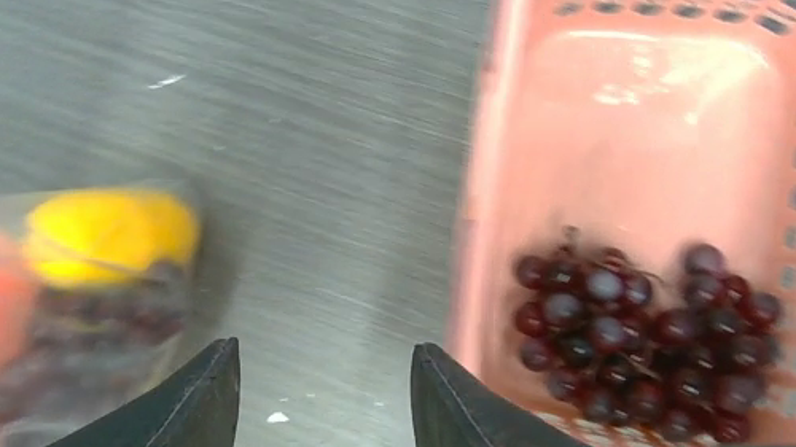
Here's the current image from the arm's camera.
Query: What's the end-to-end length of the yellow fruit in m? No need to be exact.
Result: 0.10
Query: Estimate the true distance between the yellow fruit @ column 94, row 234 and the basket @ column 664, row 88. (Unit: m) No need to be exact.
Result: 0.34
